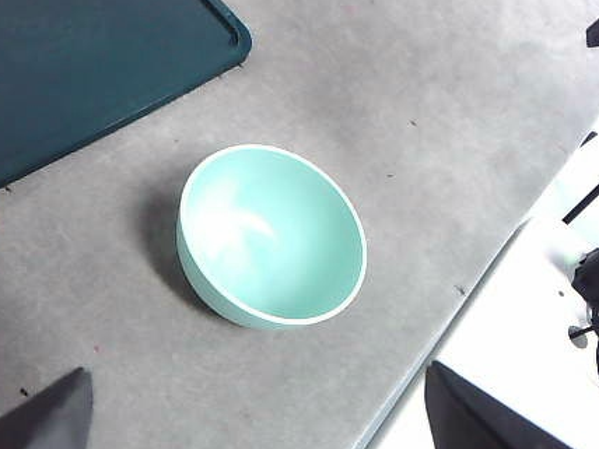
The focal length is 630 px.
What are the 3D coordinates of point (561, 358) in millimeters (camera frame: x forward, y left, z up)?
(510, -204, -105)

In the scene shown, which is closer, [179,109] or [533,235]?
[179,109]

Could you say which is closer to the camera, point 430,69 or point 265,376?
point 265,376

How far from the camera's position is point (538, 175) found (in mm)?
622

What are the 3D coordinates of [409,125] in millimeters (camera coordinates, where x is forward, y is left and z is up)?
(573, -97, 88)

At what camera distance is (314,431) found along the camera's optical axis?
1.273 feet

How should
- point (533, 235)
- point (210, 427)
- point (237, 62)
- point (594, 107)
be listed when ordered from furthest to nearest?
point (594, 107), point (533, 235), point (237, 62), point (210, 427)

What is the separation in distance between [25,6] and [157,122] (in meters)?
0.122

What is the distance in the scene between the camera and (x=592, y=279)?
547 mm

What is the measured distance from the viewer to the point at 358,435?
40.0 centimetres

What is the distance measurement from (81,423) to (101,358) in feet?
0.820

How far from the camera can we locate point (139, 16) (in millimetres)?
483

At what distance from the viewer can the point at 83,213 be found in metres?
0.387

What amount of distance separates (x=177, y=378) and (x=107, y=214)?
0.112 meters

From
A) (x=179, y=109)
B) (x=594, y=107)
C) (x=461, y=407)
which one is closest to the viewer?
(x=461, y=407)

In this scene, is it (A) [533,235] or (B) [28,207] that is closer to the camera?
(B) [28,207]

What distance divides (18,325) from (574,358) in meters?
0.413

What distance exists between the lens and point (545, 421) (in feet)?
1.546

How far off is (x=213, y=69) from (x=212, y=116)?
0.139ft

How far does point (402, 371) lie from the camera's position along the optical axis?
44.0cm

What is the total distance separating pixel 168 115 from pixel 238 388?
20.2cm

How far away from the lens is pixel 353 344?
0.433 m

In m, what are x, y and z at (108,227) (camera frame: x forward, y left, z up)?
(0.391, 0.119, -0.002)
